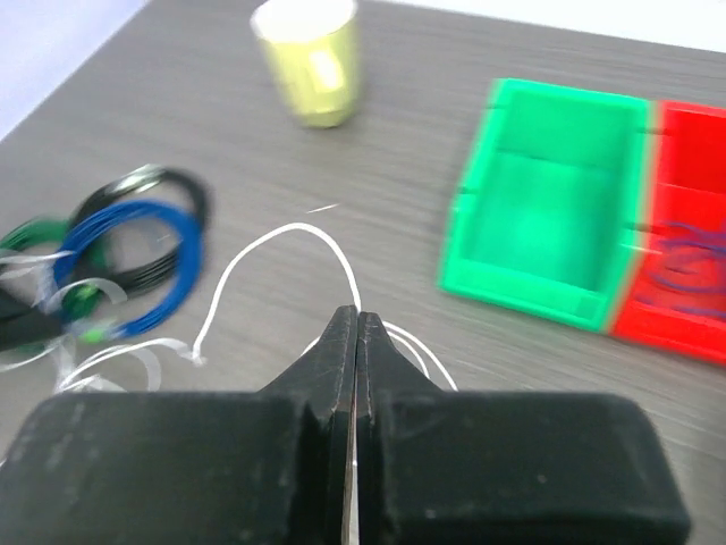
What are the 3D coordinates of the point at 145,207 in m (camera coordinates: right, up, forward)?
(-0.213, 0.063, 0.429)

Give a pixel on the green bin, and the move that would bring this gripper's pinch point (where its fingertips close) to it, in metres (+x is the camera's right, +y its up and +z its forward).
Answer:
[545,216], offset (0.161, 0.067, 0.240)

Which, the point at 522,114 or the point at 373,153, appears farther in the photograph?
the point at 373,153

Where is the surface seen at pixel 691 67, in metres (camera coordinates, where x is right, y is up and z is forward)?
(0.337, 0.211, 0.454)

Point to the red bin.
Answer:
[681, 307]

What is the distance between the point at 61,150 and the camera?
1.686ft

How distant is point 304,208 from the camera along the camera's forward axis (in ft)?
1.407

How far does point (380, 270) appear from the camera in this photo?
15.17 inches

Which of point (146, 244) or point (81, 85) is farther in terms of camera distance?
point (81, 85)

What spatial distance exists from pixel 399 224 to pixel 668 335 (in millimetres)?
222

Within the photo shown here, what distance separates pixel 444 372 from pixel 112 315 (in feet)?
0.970

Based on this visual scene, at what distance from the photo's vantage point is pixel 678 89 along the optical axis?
17.42 inches

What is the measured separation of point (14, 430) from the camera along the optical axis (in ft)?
1.169

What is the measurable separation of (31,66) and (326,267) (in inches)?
21.20

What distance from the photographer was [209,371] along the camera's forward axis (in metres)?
0.360

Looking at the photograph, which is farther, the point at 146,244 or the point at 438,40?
the point at 438,40

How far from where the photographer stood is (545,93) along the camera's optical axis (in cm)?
35.6

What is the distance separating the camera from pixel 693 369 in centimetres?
31.5

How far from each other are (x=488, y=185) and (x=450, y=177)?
4.1cm
